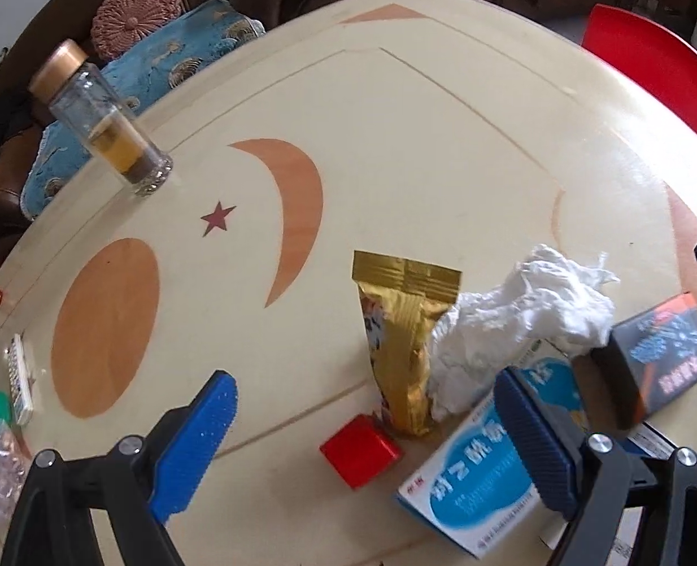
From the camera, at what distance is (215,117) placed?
1.232ft

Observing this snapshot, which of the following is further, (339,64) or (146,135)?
(339,64)

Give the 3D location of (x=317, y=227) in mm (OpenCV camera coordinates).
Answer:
(-23, -41, 256)

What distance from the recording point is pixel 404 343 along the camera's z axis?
0.407 feet

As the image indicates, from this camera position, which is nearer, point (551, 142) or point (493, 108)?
point (551, 142)

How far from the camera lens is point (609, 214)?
195 millimetres

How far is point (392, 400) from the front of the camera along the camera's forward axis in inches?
5.72

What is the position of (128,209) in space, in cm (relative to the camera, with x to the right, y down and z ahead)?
(-26.5, -8.6, 35.0)

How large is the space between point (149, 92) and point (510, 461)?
103.9 cm

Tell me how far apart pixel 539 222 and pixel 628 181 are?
0.098m

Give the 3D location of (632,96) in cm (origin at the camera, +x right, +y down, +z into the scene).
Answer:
(29.4, -19.7, 23.1)

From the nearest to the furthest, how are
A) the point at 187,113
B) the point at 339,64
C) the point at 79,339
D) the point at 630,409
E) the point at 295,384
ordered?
the point at 630,409 < the point at 295,384 < the point at 79,339 < the point at 339,64 < the point at 187,113

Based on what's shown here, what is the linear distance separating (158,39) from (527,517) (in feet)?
4.373

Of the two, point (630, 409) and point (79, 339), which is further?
point (79, 339)

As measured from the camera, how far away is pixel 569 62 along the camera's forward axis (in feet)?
0.884

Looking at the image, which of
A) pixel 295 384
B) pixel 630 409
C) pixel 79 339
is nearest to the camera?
pixel 630 409

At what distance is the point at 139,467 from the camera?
0.212ft

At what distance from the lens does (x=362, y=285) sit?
12.9 cm

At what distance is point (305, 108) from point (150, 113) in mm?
326

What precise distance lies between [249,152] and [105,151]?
0.548 ft

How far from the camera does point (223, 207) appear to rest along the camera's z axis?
0.970ft

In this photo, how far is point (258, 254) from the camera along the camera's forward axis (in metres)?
0.261

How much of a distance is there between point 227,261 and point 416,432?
19.1 cm
